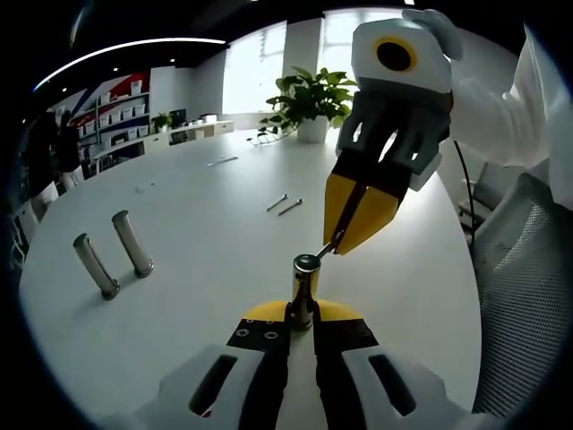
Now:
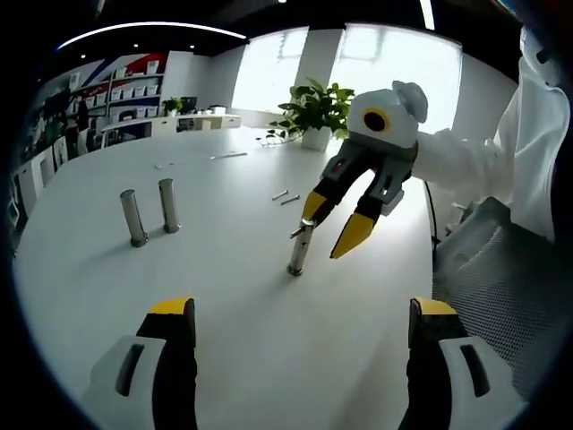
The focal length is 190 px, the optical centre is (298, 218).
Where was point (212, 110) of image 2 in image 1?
[203, 119]
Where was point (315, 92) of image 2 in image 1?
[303, 81]
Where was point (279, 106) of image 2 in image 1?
[268, 101]
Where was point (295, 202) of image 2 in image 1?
[296, 208]
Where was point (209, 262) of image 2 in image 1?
[188, 318]
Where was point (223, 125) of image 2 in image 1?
[216, 132]
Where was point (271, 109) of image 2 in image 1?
[263, 109]
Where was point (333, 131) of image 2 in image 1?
[330, 119]
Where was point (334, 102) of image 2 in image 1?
[325, 89]
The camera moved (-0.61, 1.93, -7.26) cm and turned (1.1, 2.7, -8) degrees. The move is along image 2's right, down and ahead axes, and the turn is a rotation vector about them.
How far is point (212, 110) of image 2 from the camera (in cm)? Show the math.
Match in image 1: (203, 119)
Lens distortion: too large to triangulate
Depth ≈ 306.8 cm
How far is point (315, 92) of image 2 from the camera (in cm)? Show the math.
Match in image 1: (303, 81)
Lens distortion: too large to triangulate
Depth ≈ 74.8 cm
